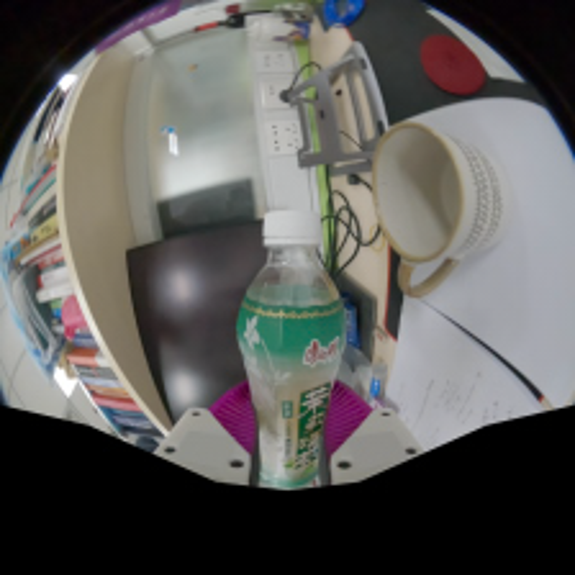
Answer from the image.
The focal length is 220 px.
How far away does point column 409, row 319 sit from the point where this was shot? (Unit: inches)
10.5 in
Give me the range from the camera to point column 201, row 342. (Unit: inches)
16.5 in
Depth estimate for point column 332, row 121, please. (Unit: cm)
27.5 cm
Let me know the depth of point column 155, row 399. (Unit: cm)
38.7 cm
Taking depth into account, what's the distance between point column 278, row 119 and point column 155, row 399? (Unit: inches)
26.2 in
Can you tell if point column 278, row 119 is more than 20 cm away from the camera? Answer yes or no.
yes
